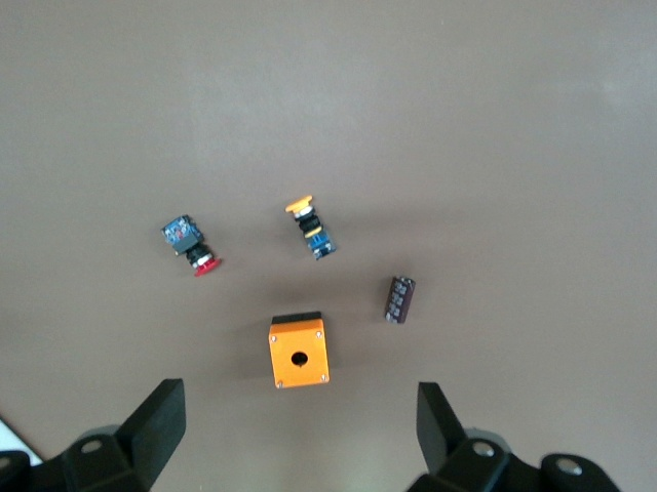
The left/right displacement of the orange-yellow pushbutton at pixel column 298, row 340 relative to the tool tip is three centimetres to the left.
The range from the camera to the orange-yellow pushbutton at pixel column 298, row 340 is fifty-two centimetres.
